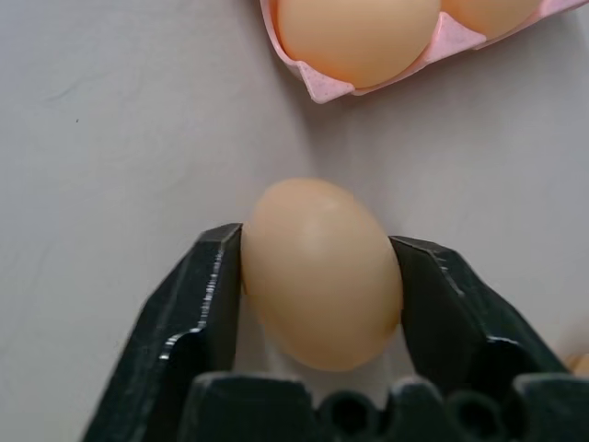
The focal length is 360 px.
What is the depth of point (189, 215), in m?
0.11
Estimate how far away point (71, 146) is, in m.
0.10
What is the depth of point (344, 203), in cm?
8.9
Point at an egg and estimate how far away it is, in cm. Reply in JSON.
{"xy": [322, 273], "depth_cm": 7.9}
